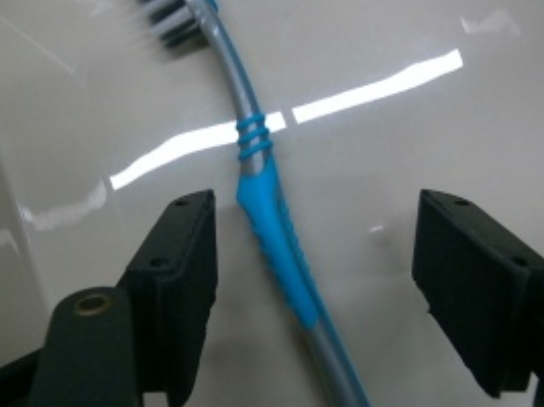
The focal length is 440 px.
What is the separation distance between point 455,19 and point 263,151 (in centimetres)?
6.8

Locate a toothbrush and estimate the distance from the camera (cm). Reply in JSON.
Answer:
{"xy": [261, 202], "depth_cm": 10.7}

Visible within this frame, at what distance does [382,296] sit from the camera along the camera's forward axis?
0.12m

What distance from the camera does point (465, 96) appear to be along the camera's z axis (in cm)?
12.1

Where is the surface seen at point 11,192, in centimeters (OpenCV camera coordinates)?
(-7.2, -0.3, 12.3)

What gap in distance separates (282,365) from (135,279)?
63 millimetres

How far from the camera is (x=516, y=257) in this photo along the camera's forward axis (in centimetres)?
6.9

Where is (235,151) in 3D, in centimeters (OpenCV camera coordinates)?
(-1.0, -1.4, 12.2)

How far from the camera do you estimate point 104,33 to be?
125 millimetres

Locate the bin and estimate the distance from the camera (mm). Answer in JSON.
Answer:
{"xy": [510, 102], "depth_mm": 121}

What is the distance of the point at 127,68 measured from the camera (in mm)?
124

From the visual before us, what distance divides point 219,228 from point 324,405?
0.177 feet

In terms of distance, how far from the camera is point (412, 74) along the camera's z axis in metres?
0.12

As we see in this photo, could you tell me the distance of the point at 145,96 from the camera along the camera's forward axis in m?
0.12

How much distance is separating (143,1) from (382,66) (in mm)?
69

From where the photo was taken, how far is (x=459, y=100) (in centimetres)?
12.1
